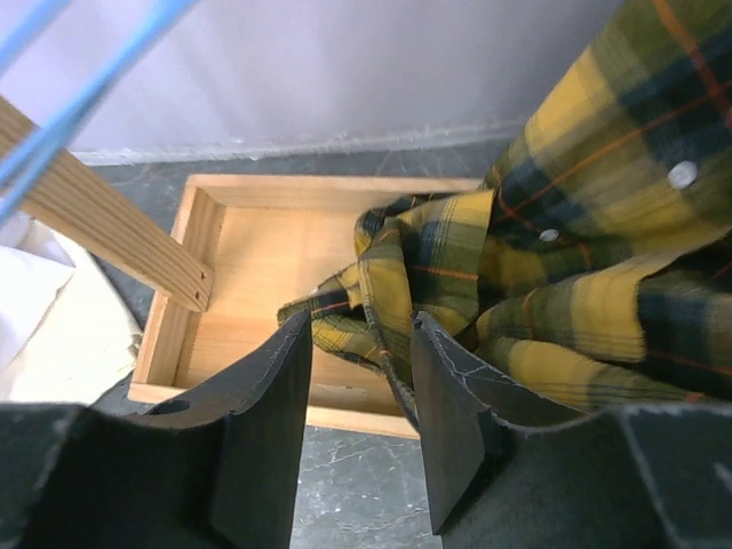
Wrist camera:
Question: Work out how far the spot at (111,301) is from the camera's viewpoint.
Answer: about 48.7 cm

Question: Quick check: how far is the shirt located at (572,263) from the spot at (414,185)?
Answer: about 16.5 cm

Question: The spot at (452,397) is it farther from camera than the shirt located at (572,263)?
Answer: nope

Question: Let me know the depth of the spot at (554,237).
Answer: about 33.5 cm

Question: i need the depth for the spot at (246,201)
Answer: about 49.2 cm

